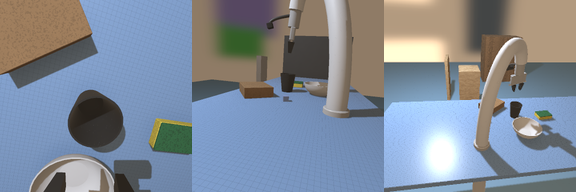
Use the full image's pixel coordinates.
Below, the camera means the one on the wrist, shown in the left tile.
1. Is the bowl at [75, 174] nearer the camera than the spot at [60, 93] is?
no
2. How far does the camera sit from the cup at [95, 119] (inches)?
approximately 12.8 inches
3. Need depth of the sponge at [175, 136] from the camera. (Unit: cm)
approximately 35.0 centimeters
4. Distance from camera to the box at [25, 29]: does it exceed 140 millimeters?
yes
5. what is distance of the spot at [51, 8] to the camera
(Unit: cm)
approximately 24.1 centimeters
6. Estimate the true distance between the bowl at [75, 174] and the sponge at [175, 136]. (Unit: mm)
approximately 251 millimeters
